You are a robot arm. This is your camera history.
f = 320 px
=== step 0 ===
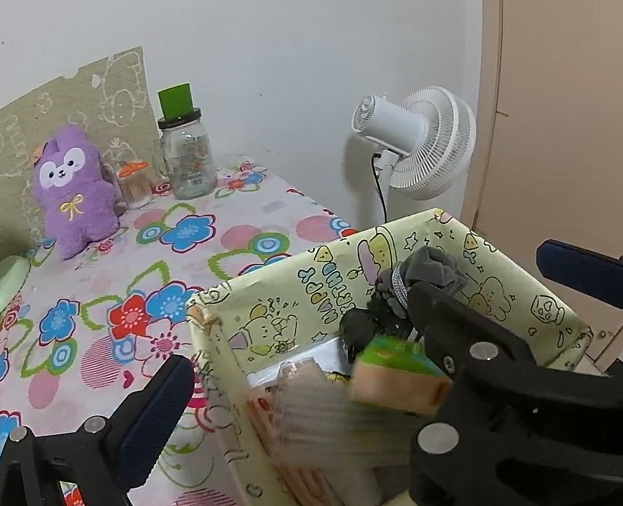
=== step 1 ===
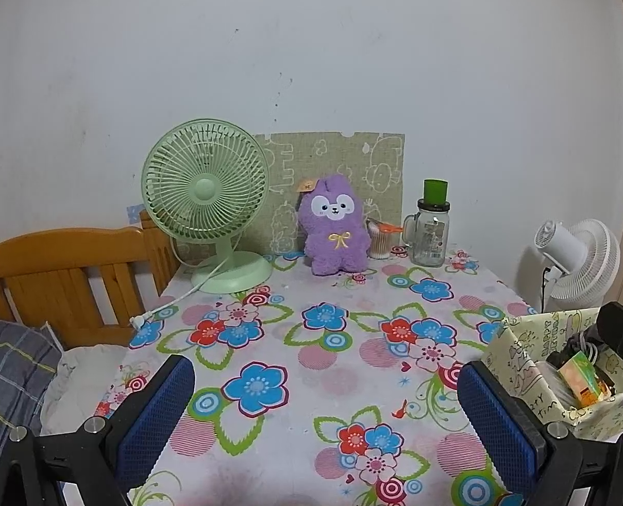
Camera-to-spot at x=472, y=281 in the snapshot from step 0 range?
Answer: Looks like 8.1 inches.
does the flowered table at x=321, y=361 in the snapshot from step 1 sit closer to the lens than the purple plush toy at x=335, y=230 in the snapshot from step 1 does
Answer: yes
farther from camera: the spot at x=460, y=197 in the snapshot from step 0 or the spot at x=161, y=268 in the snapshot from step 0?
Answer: The spot at x=460, y=197 in the snapshot from step 0, I'd say.
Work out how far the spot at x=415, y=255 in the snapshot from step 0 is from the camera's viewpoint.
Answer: 7.6 inches from the camera.
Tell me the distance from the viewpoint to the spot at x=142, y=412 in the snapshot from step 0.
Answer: 2.9 inches or so.
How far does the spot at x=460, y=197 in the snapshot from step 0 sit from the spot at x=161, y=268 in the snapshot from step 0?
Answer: Around 47.4 inches.
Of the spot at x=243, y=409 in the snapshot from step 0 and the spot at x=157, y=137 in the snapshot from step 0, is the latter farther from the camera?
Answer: yes
